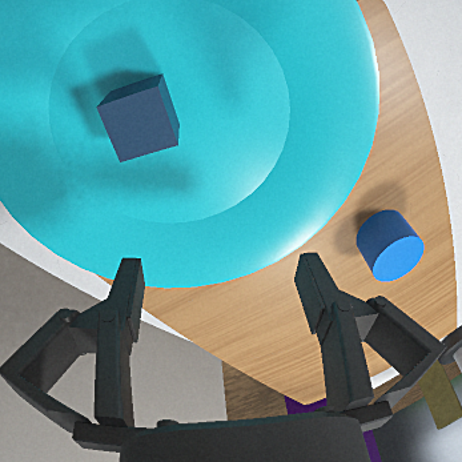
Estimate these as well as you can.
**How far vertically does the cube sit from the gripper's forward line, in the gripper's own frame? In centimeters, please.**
5.3 cm up.

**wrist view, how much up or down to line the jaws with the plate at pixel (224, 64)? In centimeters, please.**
7.2 cm up.

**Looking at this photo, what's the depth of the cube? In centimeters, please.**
13.2 cm.

